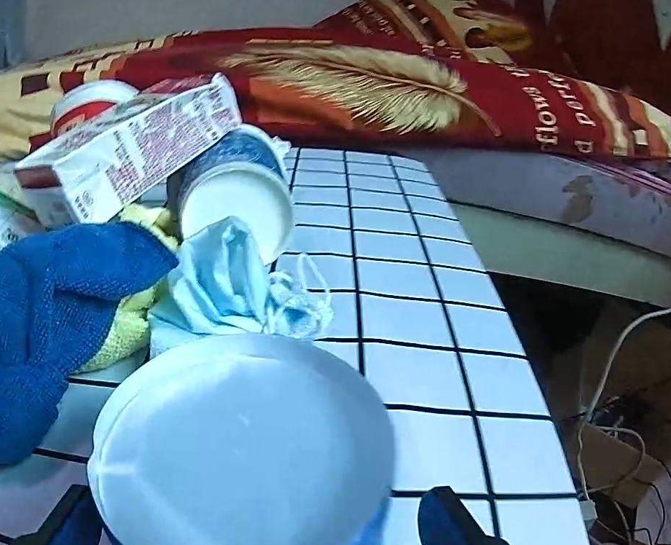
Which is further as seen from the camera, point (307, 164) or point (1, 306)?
point (307, 164)

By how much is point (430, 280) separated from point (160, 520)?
20.3 cm

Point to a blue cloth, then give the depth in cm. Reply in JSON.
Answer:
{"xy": [36, 333], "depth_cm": 12.4}

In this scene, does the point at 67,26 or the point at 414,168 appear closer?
the point at 414,168

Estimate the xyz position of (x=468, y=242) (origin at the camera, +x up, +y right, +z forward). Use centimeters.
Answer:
(2.3, 9.2, 30.1)

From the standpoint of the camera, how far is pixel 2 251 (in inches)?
5.14

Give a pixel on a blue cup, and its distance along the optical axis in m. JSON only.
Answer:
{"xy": [247, 500], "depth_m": 0.078}

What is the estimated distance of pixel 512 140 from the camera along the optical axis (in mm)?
516

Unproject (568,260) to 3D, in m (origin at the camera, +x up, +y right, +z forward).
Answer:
(0.036, 0.362, 0.630)

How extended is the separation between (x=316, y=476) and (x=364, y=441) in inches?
0.54

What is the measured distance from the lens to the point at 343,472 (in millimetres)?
85

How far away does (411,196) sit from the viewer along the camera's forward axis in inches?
14.27

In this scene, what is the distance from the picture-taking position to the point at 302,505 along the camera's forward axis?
0.078m

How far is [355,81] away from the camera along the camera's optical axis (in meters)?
0.499

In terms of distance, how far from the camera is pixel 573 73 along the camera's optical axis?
1104 millimetres

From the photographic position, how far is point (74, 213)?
161mm

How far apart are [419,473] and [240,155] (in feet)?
0.517

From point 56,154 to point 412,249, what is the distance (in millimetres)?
207

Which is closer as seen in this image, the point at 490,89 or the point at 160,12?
the point at 490,89
